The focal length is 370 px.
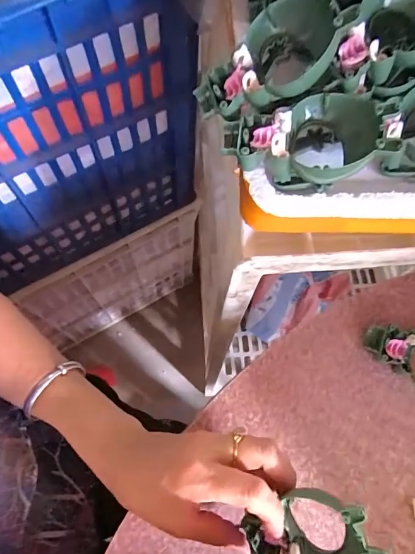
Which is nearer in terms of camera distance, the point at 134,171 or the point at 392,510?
the point at 392,510

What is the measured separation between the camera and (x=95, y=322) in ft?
3.371

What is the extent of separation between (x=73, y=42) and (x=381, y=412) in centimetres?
45.6

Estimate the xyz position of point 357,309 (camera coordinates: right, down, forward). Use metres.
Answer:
(0.143, 0.036, 0.345)

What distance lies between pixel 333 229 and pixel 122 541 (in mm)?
286

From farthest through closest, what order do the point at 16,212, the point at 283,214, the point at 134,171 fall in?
1. the point at 134,171
2. the point at 16,212
3. the point at 283,214

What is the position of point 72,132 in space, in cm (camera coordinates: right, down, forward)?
(-16.8, -17.2, 49.1)

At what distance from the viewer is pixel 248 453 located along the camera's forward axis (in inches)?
9.10

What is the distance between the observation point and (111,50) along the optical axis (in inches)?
16.85

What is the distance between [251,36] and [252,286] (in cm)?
16.8

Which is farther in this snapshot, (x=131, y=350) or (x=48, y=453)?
(x=131, y=350)

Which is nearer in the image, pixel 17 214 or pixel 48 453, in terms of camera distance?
pixel 48 453

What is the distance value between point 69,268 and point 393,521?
2.044 feet

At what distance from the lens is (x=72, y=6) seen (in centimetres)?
36.7

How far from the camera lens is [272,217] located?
245 mm

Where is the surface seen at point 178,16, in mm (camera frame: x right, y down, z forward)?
(-30, -267, 429)

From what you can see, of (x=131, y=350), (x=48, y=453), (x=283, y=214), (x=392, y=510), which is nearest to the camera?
(x=283, y=214)

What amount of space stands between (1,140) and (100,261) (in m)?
0.324

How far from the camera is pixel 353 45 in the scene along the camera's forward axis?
0.250m

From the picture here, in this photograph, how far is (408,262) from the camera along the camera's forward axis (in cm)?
27.6

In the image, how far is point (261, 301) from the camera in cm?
97.3

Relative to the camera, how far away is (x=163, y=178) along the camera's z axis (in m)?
0.688

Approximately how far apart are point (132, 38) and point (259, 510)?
45.5 cm
